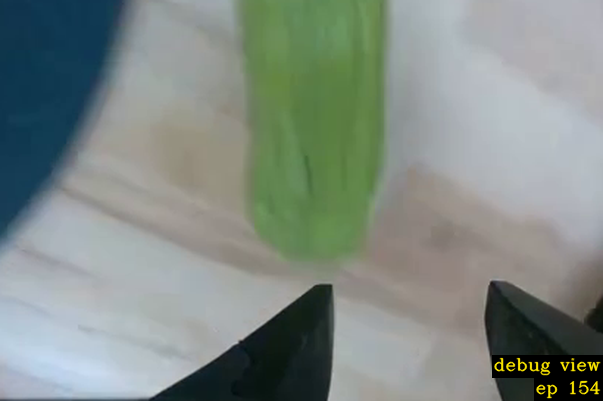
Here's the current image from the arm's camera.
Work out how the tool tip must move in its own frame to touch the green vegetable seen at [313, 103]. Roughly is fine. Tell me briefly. Roughly 27 millimetres left, 38 millimetres up and 58 millimetres forward.
